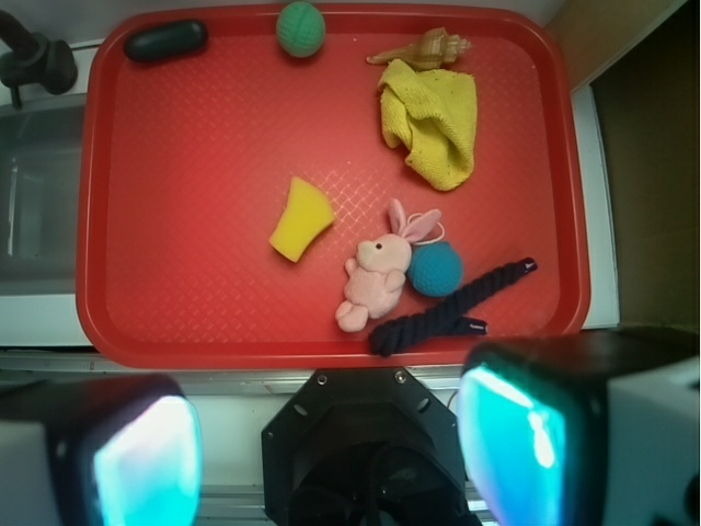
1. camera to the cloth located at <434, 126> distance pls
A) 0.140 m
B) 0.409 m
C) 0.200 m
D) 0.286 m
D) 0.286 m
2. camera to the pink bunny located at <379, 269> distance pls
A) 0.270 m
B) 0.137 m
A) 0.270 m
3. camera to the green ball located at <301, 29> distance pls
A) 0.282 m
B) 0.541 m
A) 0.282 m
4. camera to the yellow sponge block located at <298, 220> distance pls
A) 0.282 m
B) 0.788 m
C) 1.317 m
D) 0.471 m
A) 0.282 m
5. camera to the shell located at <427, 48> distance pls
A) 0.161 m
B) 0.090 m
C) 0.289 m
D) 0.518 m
C) 0.289 m
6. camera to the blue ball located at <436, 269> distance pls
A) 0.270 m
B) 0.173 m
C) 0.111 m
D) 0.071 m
A) 0.270 m
